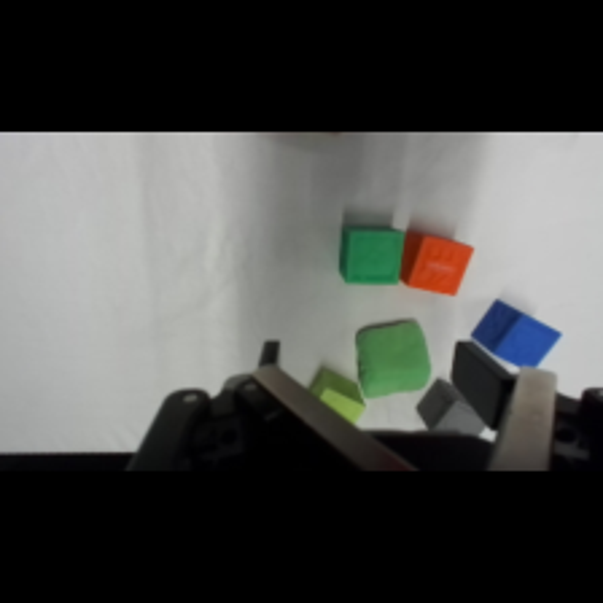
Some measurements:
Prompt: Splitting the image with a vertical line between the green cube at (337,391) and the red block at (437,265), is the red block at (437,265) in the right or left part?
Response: right

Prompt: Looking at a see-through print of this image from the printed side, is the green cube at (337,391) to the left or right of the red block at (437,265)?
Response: left

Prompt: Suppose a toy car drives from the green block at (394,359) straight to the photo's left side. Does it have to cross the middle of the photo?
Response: yes

